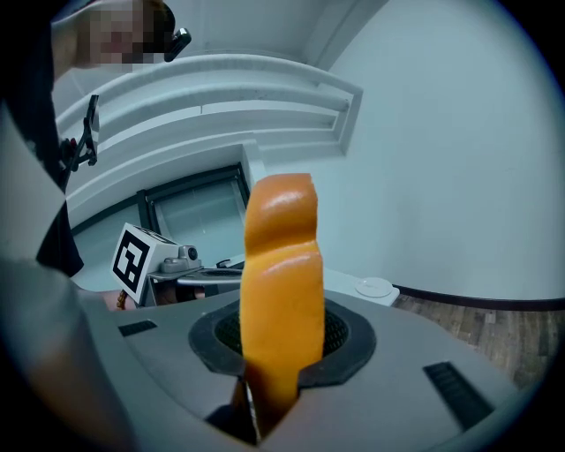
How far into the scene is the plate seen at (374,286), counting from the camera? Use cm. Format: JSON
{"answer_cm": 48.8}

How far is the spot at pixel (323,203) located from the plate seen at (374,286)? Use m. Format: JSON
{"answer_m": 0.821}

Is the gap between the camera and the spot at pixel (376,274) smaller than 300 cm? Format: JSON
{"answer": true}

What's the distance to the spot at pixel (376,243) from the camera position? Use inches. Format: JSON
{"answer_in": 47.5}

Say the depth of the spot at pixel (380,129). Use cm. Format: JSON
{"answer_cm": 81.0}

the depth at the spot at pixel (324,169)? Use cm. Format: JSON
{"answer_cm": 118.2}

